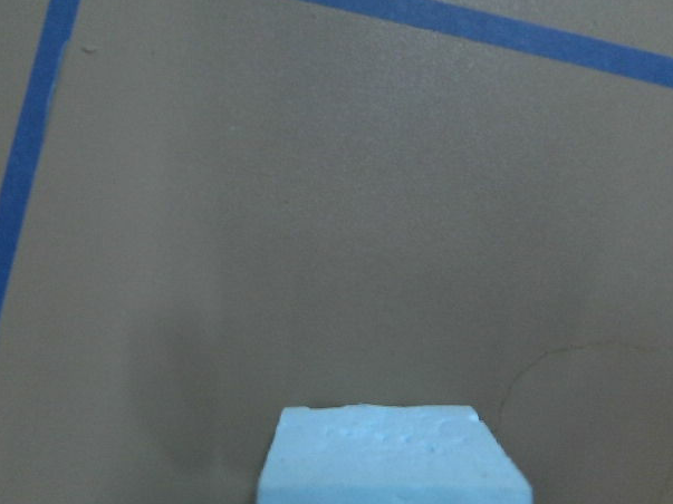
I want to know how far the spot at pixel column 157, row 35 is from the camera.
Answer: Around 172 mm.
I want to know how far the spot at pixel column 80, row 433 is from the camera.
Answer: Around 170 mm.
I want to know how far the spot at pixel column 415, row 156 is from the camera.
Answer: Around 173 mm.
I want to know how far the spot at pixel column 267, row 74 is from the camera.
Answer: Around 172 mm.
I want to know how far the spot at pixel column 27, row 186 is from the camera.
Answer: Around 171 mm.
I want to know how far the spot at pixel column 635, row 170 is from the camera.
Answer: Around 173 mm.
